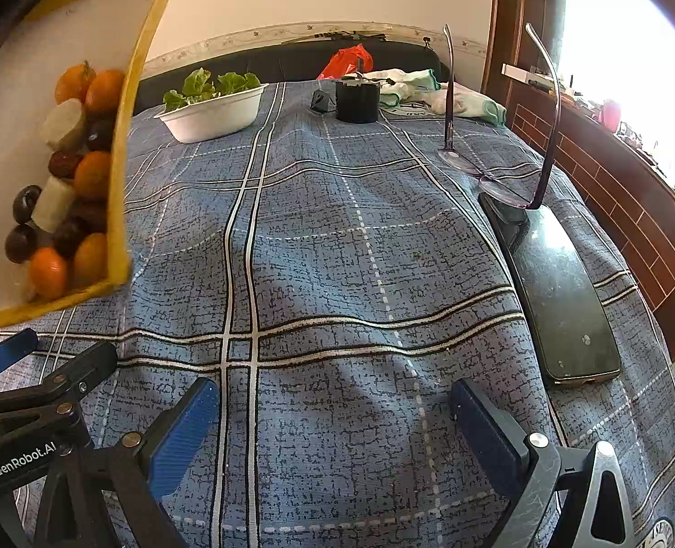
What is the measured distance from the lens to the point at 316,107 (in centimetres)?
34.1

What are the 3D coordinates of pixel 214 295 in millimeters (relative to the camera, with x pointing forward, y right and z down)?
(142, -68, 11)

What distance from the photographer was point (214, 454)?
87mm

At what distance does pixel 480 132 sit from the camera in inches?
11.92

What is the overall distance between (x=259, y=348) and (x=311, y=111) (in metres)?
0.336

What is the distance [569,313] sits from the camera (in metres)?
0.124

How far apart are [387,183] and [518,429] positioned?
0.628 ft

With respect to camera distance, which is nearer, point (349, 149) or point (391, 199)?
point (391, 199)

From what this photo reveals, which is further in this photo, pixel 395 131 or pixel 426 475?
pixel 395 131

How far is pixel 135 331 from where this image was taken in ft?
0.408

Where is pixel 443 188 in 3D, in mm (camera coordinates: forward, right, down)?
(204, 84, -69)

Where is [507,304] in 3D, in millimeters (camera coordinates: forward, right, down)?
(125, 88, 14)

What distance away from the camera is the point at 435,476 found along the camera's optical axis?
0.081m

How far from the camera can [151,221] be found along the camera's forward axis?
19.2cm

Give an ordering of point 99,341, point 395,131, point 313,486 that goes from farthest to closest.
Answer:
point 395,131 > point 99,341 > point 313,486

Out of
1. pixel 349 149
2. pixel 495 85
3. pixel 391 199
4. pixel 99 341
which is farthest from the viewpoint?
pixel 495 85

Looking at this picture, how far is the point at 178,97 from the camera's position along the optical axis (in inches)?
10.16

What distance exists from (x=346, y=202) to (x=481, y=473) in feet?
0.588

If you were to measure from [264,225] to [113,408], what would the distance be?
0.145m

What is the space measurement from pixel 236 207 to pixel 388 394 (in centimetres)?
16.2

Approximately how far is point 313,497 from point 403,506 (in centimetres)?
3.4

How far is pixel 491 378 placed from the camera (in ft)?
0.347

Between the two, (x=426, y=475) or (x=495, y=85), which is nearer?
(x=426, y=475)
